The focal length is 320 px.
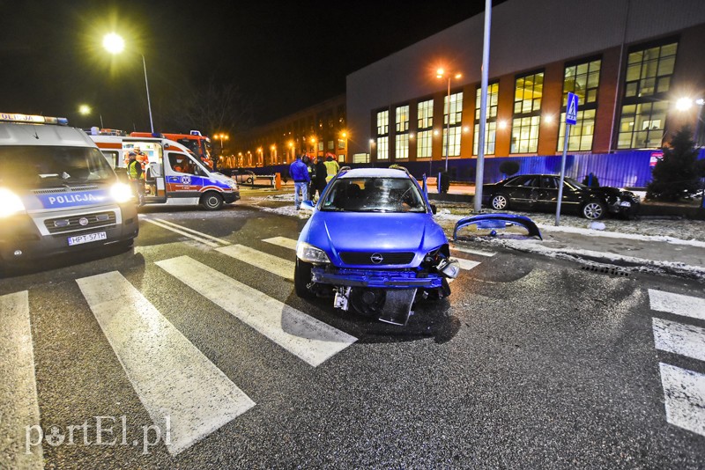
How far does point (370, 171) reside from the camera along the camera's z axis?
5.62 meters

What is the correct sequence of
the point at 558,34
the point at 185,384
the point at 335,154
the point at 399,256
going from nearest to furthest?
the point at 185,384 < the point at 399,256 < the point at 558,34 < the point at 335,154

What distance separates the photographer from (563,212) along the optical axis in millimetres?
10773

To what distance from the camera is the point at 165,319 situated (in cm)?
373

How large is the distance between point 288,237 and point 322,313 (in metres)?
4.53

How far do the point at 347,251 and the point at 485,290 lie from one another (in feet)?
7.74

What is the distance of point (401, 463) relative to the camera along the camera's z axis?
190 cm

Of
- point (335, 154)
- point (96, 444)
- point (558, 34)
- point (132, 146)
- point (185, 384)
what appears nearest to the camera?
point (96, 444)

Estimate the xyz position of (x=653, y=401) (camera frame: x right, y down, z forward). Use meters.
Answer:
(2.22, 1.23, 2.38)

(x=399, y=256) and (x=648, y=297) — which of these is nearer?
(x=399, y=256)

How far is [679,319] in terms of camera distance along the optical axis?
3.69m

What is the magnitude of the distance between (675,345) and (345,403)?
327 cm

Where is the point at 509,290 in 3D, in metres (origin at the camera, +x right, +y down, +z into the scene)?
(2.25, 0.79, 4.60)

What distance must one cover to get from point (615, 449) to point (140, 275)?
6094mm

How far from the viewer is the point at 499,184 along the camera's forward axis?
40.1 feet

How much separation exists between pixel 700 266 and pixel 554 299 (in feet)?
10.8

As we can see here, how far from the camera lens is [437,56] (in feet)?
111

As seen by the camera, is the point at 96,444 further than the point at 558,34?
No

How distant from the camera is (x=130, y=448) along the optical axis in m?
2.04

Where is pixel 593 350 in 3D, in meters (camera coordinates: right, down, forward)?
(2.30, 1.10, 3.07)

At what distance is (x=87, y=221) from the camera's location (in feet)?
18.2

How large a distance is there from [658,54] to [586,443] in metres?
30.4

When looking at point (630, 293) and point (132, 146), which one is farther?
point (132, 146)
